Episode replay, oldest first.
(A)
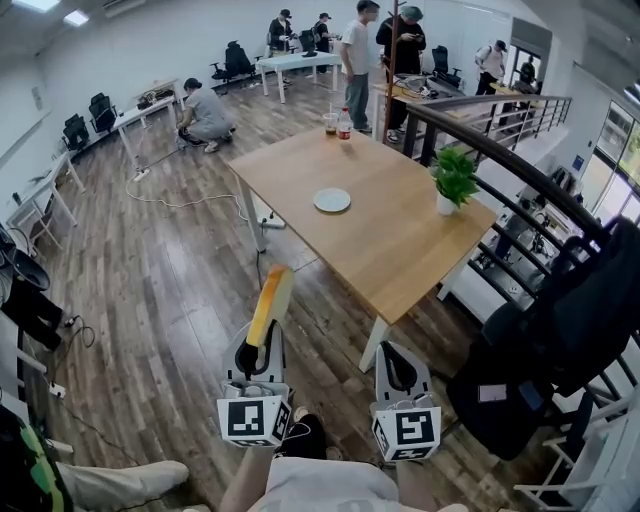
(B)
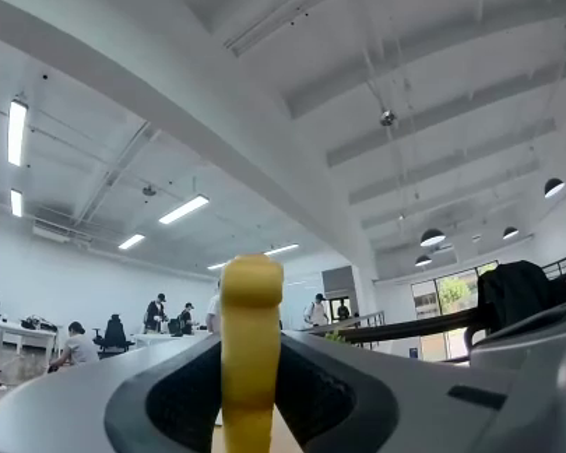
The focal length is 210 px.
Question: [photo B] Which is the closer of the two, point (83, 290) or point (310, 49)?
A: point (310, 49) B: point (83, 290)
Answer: A

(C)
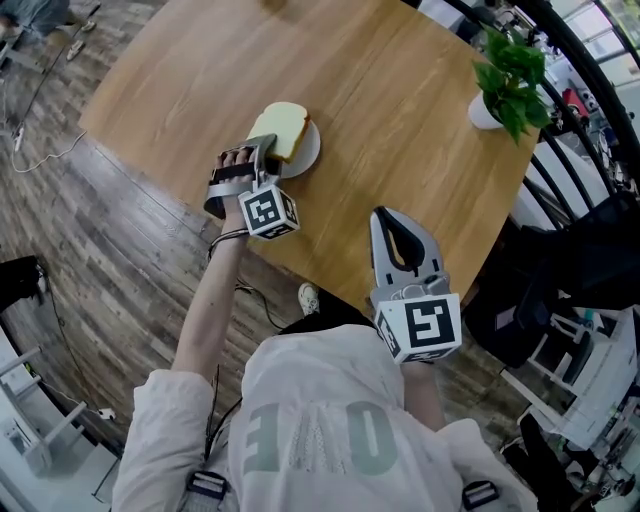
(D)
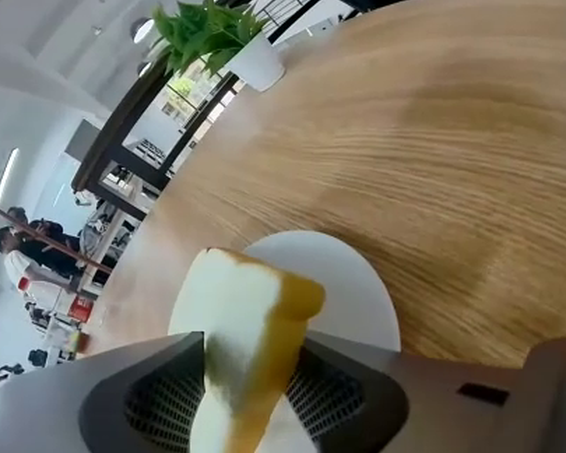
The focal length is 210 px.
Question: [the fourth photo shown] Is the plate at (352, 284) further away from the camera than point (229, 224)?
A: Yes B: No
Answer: B

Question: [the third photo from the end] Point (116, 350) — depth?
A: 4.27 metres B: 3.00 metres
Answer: A

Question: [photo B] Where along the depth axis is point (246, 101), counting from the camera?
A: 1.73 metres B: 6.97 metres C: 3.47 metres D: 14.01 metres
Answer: A

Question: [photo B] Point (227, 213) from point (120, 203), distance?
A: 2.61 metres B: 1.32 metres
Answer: A

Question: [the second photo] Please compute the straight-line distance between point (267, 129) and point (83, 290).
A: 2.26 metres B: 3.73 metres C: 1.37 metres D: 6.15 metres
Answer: D

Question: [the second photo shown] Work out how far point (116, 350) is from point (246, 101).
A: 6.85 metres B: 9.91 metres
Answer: A

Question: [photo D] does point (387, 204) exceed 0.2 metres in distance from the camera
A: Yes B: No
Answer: B

